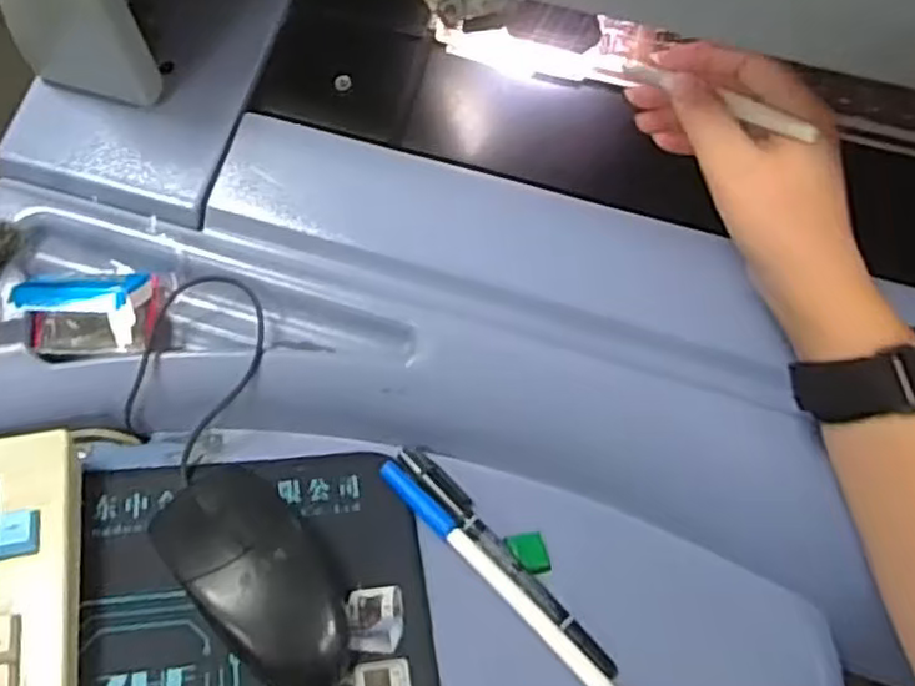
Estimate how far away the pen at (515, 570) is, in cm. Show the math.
Edges: (403, 448), (617, 667)
True span across the view ~ 15.2 cm
Apparent span = sqrt((617 - 403)**2 + (667 - 448)**2) = 306 px
Focal length ~ 860 px
Distance from the camera = focal length * true span / apparent span = 860 * 15.2 / 306 = 42.7 cm
